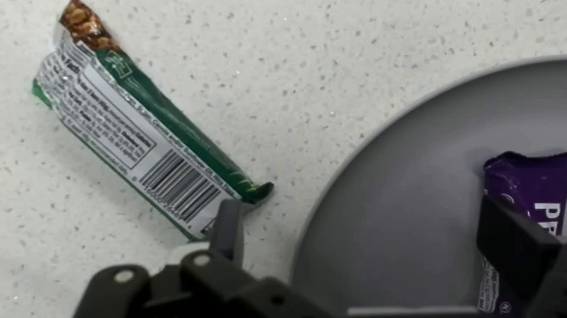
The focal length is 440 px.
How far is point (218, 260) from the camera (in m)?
0.112
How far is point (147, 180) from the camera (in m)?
0.211
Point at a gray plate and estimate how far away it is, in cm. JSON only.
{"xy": [387, 252], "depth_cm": 24.3}
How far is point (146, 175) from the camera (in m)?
0.211
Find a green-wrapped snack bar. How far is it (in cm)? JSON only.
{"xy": [107, 101], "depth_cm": 19.9}
